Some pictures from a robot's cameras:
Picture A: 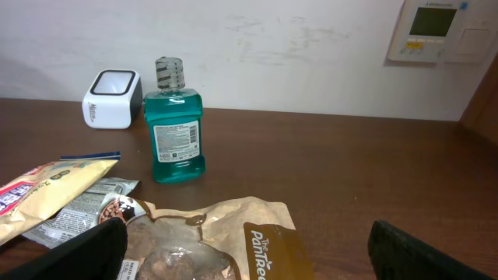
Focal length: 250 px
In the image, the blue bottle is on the left.
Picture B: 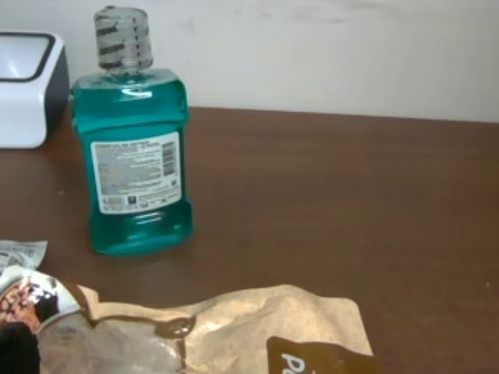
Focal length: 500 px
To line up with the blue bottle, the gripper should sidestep left.
